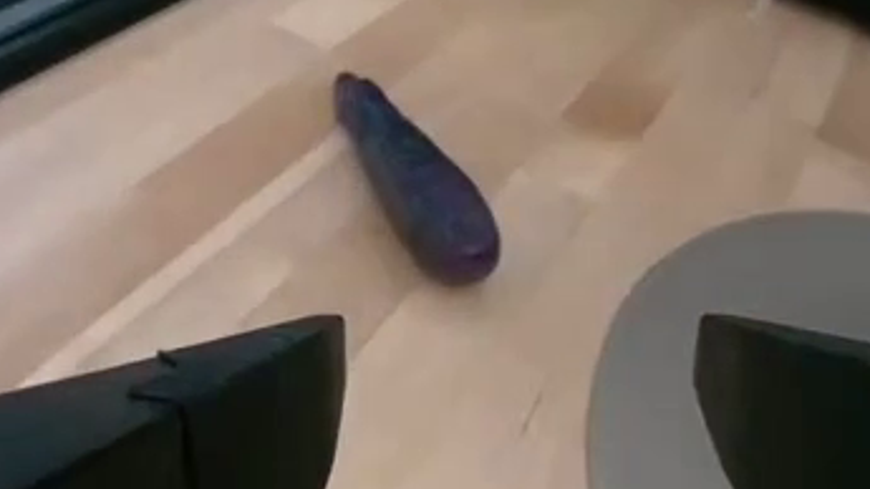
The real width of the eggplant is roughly 4 centimeters.
